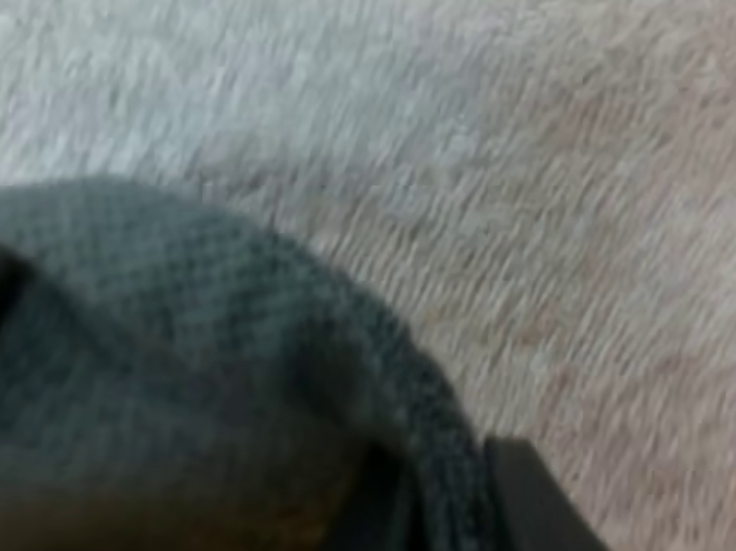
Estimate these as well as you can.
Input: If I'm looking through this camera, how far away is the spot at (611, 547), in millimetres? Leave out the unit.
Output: 205
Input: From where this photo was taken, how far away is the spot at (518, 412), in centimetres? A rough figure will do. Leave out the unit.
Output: 21
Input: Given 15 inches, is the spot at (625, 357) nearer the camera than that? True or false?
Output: True
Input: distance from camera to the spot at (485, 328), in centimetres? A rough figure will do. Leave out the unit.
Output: 21
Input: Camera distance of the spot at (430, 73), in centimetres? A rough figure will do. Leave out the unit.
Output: 22
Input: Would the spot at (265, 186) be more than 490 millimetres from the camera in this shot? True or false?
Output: False
